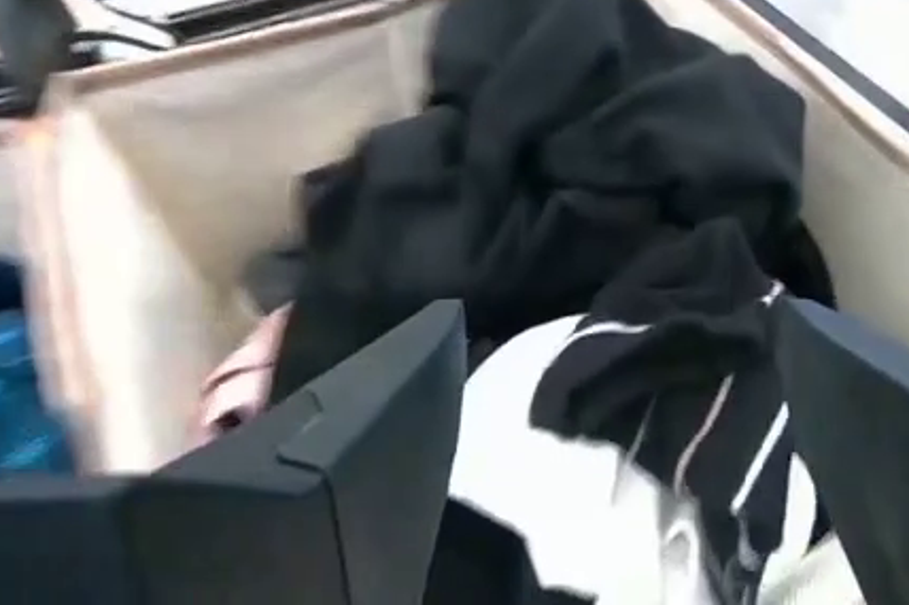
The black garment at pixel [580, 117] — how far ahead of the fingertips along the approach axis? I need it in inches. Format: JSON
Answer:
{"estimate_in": 5}
